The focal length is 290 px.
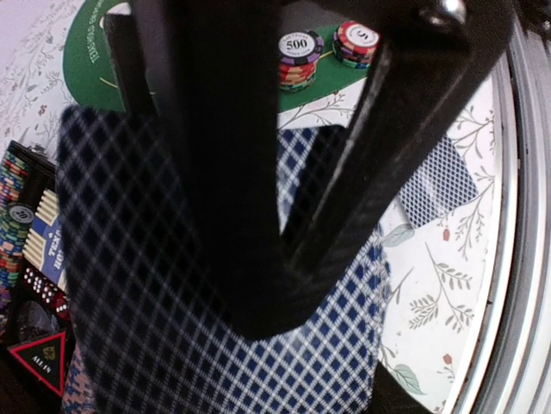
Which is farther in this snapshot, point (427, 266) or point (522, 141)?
point (522, 141)

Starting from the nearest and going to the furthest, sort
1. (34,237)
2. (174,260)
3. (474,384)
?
1. (174,260)
2. (474,384)
3. (34,237)

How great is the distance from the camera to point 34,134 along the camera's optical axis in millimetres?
261

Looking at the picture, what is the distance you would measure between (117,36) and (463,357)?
0.849 feet

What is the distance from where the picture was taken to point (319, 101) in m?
0.216

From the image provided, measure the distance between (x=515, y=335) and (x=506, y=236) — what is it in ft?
0.261

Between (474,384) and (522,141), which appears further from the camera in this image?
(522,141)

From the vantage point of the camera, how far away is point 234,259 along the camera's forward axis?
39 millimetres

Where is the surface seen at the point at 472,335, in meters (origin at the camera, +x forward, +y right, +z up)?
(0.163, 0.143, -0.095)

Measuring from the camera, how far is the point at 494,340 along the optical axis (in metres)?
0.170

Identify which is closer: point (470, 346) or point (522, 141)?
point (470, 346)

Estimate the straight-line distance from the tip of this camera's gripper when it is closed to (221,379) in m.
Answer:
0.054

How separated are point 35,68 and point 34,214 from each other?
25.3 centimetres

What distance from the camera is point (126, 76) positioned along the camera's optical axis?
0.273 feet

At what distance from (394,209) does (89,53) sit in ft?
1.202

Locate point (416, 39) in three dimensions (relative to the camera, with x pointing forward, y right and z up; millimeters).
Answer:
(35, 21, 24)

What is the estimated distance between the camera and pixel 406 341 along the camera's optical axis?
0.543ft

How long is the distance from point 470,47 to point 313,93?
19.3cm

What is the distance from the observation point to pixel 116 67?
0.081m

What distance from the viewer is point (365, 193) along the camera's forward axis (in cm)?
4.5

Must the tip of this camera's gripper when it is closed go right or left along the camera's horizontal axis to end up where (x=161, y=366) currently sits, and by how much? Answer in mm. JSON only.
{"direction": "left", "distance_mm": 18}

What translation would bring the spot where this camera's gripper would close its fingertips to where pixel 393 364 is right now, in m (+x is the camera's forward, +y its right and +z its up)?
(0.069, 0.079, -0.055)

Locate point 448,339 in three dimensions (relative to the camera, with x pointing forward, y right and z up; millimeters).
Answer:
(161, 119, -93)

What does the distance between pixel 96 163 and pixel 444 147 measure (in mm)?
218

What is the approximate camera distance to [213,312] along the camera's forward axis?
0.147 feet

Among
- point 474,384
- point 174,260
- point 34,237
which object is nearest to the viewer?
point 174,260

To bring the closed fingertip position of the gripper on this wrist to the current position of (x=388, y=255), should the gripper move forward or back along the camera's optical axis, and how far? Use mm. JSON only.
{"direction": "forward", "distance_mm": 88}
